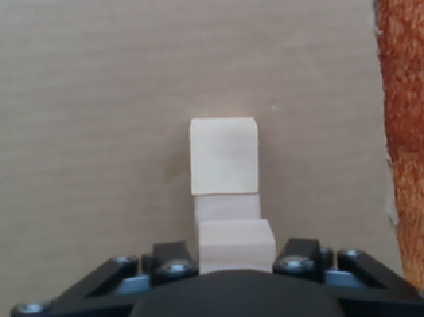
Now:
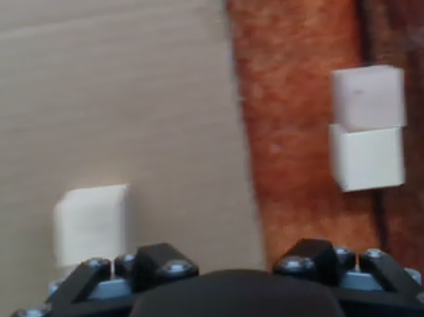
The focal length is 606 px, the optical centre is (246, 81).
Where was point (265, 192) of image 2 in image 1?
[399, 141]
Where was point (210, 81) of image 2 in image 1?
[349, 9]
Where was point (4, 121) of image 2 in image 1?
[121, 38]
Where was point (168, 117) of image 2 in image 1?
[301, 46]
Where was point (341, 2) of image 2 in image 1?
out of view
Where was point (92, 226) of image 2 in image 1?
[226, 153]
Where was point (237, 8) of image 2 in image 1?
out of view
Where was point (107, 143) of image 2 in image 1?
[232, 70]
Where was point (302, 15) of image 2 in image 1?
out of view
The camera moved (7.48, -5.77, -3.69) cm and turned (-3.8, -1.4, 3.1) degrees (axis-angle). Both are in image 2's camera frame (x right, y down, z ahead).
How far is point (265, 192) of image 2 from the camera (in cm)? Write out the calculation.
In image 1: (399, 141)
Lens distortion: small
With the camera's turn undone = (399, 141) rotated by (3.8, 1.4, -3.1) degrees = (416, 92)
Disparity in x = 416 - 265 = 151 px
Pixels from centre = 416 - 246 = 170 px
Depth = (focal length × move right - pixels from centre × move ahead) / disparity = (606 × 7.48 - 170 × (-3.69)) / 151 = (4532.88 - (-627.3)) / 151 = 5160.18 / 151 = 34.2 cm
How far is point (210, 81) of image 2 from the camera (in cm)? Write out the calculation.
In image 1: (349, 9)
Lens distortion: small
With the camera's turn undone = (349, 9) rotated by (3.8, 1.4, -3.1) degrees = (360, -39)
Disparity in x = 360 - 210 = 150 px
Pixels from centre = 360 - 246 = 114 px
Depth = (focal length × move right - pixels from centre × move ahead) / disparity = (606 × 7.48 - 114 × (-3.69)) / 150 = (4532.88 - (-420.66)) / 150 = 4953.54 / 150 = 33.0 cm
